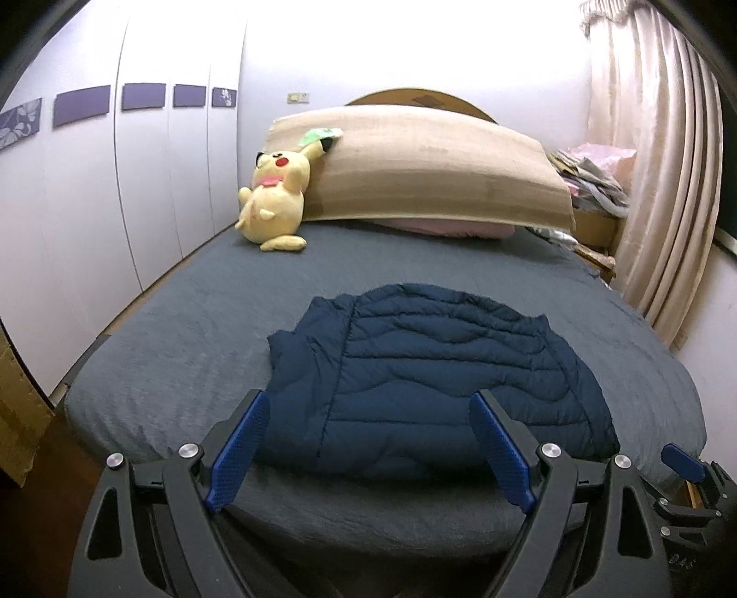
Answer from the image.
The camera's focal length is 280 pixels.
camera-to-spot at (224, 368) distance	36.0 cm
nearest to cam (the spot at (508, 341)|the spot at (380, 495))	the spot at (380, 495)
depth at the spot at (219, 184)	164.3 cm
